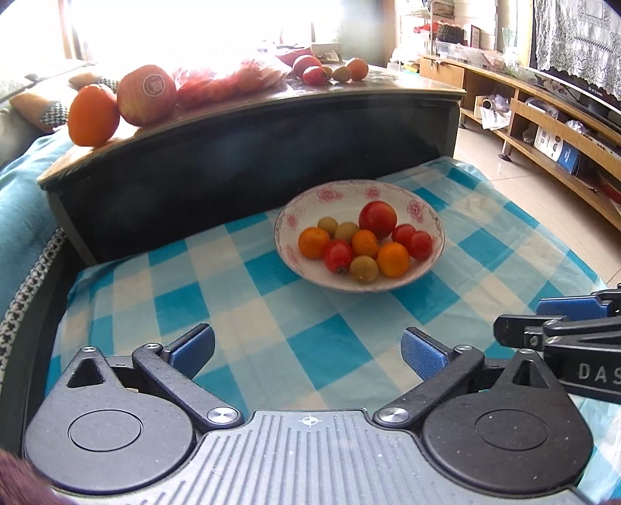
**Question:** Please verify whether the lens is less than 8 inches from the surface at column 235, row 191.
Options: Yes | No
**Answer:** No

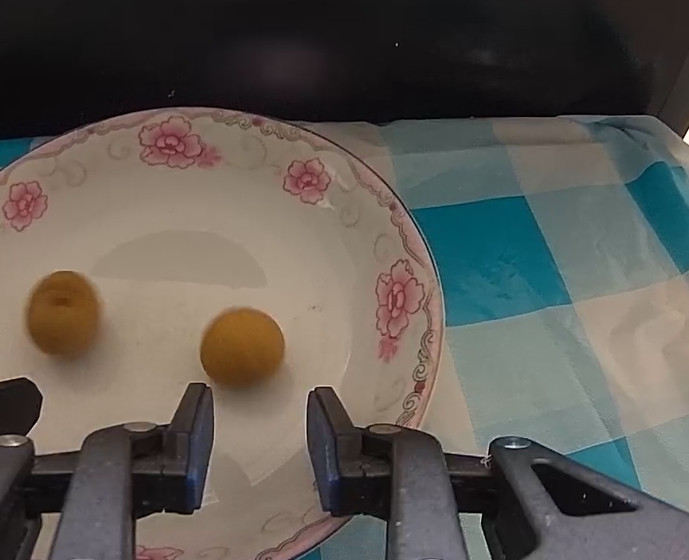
**Question:** Please verify whether the lens is less than 4 inches from the surface at column 40, row 288.
Options: No | Yes
**Answer:** No

